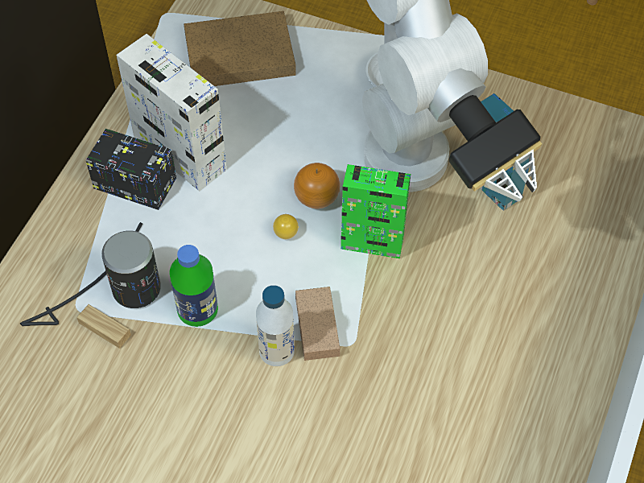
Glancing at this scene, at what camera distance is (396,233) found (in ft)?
5.720

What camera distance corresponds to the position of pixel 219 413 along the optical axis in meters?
1.657

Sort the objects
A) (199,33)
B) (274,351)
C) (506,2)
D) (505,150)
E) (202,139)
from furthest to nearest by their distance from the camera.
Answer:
1. (506,2)
2. (199,33)
3. (202,139)
4. (274,351)
5. (505,150)

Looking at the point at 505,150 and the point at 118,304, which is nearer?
the point at 505,150

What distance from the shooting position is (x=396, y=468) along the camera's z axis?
1.612 meters

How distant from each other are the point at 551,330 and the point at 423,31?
1.624 ft

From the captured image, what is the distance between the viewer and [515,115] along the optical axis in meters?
1.567

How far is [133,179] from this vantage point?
5.909ft

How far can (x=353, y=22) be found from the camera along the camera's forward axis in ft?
10.167

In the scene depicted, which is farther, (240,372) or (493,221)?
(493,221)

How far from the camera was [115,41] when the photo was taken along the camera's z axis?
3.058 m

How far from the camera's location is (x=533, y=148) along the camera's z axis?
1567 millimetres

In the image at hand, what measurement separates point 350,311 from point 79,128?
949 mm

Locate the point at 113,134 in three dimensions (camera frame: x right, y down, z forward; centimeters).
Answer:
(-33.0, -16.9, 183.3)

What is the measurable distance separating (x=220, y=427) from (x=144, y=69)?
54.6cm

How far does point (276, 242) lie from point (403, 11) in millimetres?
443

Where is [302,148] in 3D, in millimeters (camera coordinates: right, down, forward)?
(-33, -154, 1918)

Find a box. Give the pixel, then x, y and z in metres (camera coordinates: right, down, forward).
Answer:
(174, 109), at (-0.221, -0.197, 1.731)
